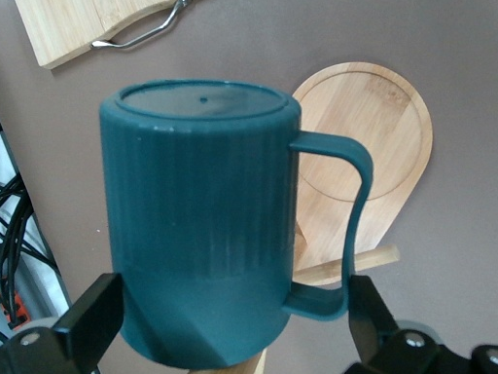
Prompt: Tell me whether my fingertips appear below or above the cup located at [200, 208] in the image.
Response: below

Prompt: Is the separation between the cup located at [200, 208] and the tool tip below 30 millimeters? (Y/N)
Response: N

